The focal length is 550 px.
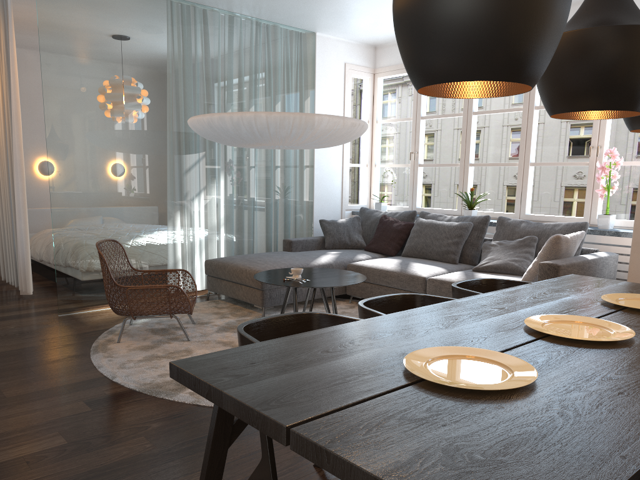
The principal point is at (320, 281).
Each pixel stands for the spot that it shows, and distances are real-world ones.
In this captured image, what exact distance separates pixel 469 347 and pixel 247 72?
472 centimetres

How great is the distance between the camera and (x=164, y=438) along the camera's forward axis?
2.56 m

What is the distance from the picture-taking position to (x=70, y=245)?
15.5ft

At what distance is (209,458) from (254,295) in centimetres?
323

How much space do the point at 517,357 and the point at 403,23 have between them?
0.99 metres

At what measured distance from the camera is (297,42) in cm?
596

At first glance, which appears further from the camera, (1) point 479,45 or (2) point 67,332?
(2) point 67,332

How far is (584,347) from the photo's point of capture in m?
1.76

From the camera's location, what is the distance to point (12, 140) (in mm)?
5196

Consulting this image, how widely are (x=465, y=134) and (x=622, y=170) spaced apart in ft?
182

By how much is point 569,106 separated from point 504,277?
2.82 metres

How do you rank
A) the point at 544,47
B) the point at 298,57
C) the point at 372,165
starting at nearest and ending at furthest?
1. the point at 544,47
2. the point at 298,57
3. the point at 372,165

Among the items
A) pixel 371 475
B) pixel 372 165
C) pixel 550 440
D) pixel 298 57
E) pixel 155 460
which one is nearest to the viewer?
pixel 371 475

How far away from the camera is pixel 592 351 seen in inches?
67.6

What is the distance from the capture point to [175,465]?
232 cm

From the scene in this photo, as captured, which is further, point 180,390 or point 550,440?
point 180,390

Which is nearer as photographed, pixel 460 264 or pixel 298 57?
pixel 460 264

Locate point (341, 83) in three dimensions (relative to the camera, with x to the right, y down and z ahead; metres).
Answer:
(0.25, -2.31, 6.46)

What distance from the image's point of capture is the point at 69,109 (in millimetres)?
4558

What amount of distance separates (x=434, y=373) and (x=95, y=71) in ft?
14.3

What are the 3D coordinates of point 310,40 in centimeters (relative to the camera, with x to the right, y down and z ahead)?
(-10, -265, 608)

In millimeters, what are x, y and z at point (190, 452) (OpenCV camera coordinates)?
(-568, 751, 2433)

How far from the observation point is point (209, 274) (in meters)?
5.33
